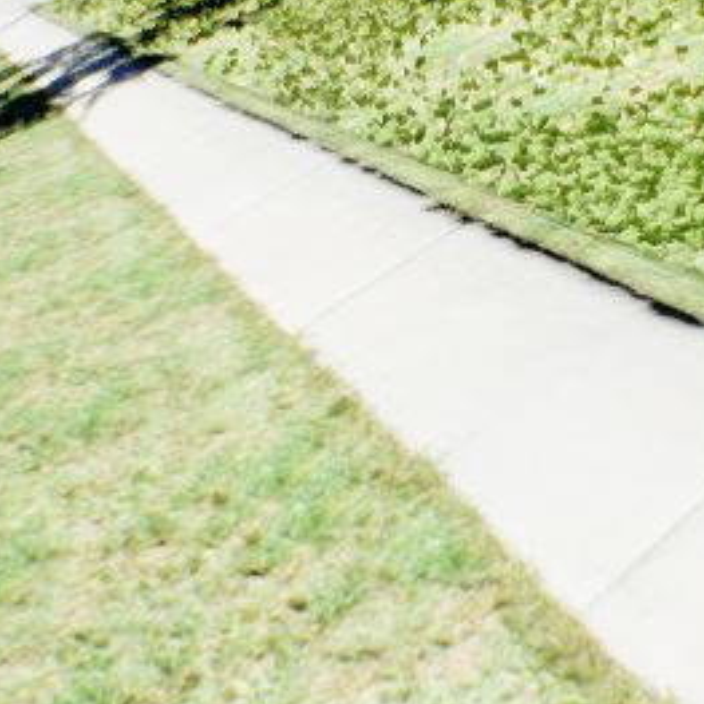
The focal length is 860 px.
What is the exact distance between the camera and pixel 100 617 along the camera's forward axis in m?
3.45

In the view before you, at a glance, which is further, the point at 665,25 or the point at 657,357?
the point at 665,25

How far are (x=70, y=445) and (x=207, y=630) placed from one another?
1625 mm

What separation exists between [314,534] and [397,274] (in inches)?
63.9

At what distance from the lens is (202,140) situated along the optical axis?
7522 millimetres

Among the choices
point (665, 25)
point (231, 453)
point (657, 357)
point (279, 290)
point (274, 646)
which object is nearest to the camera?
point (274, 646)

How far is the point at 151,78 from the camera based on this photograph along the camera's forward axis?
10.2 meters

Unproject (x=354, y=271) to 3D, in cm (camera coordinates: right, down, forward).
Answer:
(2, -46, 467)

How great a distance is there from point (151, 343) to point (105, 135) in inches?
186

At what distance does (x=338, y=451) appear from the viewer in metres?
3.59

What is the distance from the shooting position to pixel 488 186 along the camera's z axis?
4.95m

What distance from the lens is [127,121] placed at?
29.5 ft

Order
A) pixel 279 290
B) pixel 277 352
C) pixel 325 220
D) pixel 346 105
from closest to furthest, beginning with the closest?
pixel 277 352 → pixel 279 290 → pixel 325 220 → pixel 346 105

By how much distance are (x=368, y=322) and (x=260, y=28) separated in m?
7.47

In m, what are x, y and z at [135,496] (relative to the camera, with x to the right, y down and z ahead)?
(-0.91, 0.58, 3.92)

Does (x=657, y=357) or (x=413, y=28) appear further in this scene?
(x=413, y=28)

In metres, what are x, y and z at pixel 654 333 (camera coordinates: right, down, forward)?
(1.21, -0.08, 3.34)

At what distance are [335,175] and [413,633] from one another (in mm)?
3649

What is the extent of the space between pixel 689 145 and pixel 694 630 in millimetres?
2844

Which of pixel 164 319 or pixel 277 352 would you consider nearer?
pixel 277 352

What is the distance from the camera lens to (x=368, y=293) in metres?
4.45

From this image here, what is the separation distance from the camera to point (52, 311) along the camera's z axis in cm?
581

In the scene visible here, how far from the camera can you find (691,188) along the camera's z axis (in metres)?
4.06
